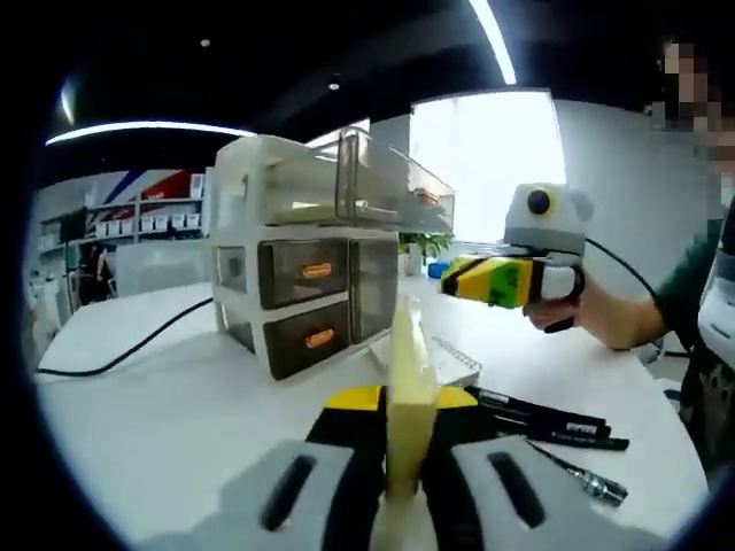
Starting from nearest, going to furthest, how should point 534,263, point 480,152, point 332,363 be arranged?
point 534,263 < point 332,363 < point 480,152

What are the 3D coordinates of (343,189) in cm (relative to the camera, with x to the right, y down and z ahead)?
(-2.8, -5.3, 12.9)

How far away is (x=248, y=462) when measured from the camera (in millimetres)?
105

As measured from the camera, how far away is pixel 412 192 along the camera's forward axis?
19.0cm

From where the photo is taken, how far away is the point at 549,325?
0.666 feet

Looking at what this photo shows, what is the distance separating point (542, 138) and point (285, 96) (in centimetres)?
295.8

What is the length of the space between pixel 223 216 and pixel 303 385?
8.47 inches

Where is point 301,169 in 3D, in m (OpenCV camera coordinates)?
(-0.085, -0.107, 0.197)

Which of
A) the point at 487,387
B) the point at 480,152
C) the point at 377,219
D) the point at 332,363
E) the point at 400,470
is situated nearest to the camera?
the point at 400,470

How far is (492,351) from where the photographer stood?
0.294 meters

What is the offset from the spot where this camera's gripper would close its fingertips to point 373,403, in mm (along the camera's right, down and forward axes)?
(-5, -2, -35)

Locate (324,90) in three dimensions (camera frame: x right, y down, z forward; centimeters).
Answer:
(-80.2, -227.2, 208.8)

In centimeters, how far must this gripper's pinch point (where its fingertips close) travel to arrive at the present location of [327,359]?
15.1

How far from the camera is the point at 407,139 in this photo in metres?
2.438

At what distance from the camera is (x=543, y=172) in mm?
1811

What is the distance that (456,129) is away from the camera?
217.0cm

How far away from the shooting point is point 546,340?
1.041ft

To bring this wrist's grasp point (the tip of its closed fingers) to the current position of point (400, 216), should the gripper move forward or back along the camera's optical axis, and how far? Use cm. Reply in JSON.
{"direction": "forward", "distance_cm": 5.5}

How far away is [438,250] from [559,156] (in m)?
1.886

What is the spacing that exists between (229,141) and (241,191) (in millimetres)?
4450

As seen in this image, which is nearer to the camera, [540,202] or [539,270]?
[539,270]

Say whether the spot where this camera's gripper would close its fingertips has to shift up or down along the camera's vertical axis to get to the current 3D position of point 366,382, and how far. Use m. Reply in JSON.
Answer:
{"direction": "down", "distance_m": 0.048}

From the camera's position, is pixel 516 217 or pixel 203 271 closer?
pixel 516 217

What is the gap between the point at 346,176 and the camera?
0.420 feet

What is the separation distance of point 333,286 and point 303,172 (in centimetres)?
12.2

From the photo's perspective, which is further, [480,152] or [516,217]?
[480,152]

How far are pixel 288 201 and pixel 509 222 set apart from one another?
0.671 feet
